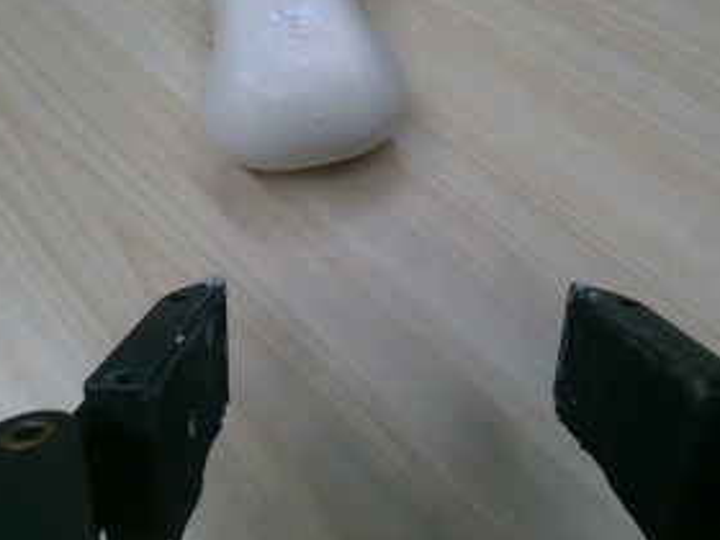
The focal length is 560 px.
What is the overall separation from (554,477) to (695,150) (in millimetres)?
99

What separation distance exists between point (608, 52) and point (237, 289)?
13.1 cm

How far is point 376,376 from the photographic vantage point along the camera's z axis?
0.129 m

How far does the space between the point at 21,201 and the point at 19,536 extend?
0.409 ft

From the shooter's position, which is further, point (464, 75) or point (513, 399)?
point (464, 75)

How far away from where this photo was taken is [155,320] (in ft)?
0.259

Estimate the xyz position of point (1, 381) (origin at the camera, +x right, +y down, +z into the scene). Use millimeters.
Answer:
(-84, 26, 127)

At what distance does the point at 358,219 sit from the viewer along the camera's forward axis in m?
0.147

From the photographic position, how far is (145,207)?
0.484ft

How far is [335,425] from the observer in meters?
0.124

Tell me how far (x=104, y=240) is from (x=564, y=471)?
0.124 m

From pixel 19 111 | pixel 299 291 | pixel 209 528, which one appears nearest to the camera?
pixel 209 528

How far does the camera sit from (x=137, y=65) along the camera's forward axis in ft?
0.553

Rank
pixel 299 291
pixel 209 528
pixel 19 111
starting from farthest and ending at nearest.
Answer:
pixel 19 111, pixel 299 291, pixel 209 528

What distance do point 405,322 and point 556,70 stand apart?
0.092 metres

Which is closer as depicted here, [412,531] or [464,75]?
[412,531]

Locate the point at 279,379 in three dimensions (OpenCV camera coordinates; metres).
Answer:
(-0.019, 0.025, 0.129)

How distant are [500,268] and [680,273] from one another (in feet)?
0.146

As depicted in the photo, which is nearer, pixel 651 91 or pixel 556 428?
pixel 556 428

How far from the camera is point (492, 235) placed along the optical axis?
14.5 centimetres

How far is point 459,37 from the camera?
0.570 feet

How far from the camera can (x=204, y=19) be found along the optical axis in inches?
6.96

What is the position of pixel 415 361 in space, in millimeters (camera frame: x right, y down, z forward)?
(13, 21, 131)
